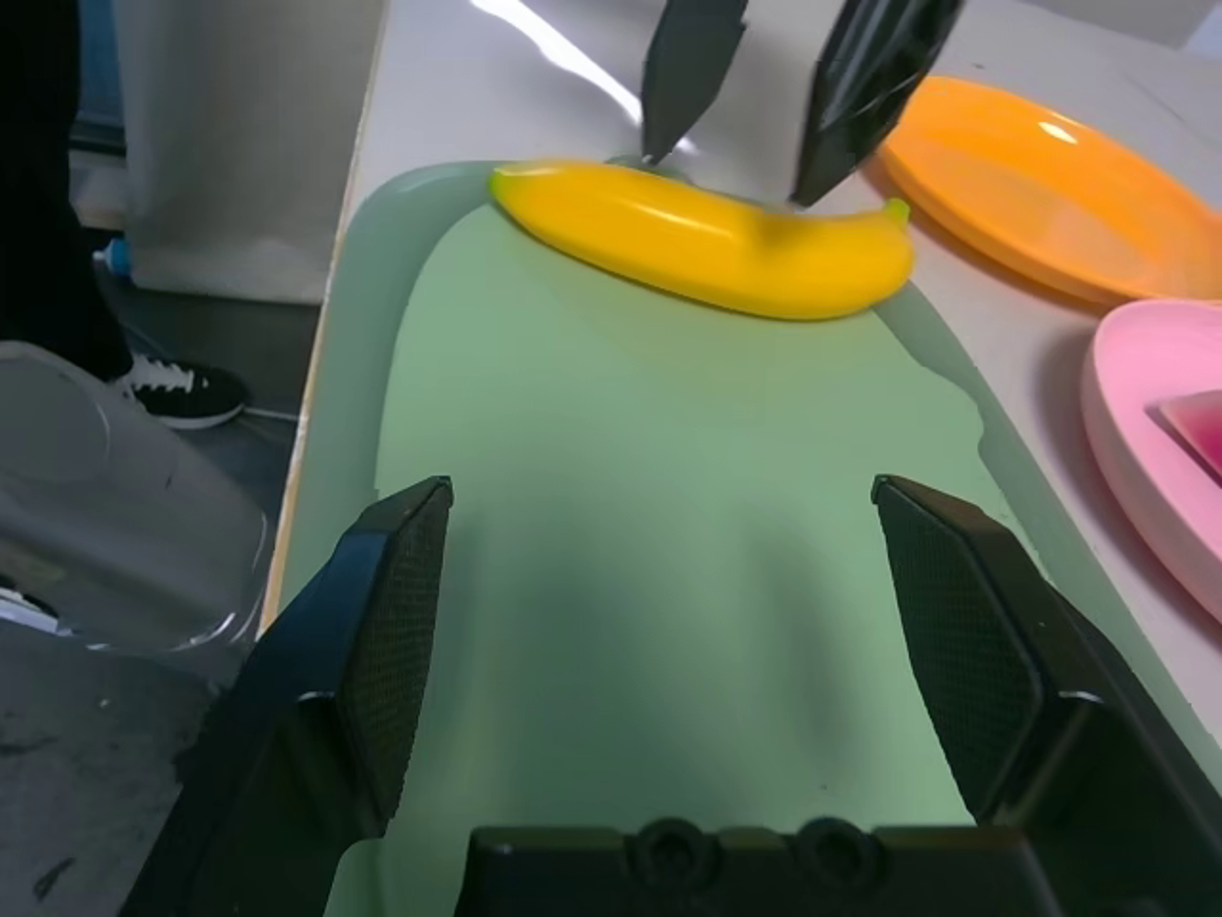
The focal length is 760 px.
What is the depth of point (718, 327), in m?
0.25
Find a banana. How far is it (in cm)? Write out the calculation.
Pixel: (655, 230)
Edge pixels: (515, 219), (909, 268)
Size in pixels = √((909 - 515)² + (268 - 219)²) = 397 px
Physical size ≈ 13.7 cm
Distance from the camera = focal length · physical size / size in pixels = 760 · 13.7 / 397 = 26.2 cm
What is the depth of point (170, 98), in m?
0.92
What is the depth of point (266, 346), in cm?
110.5
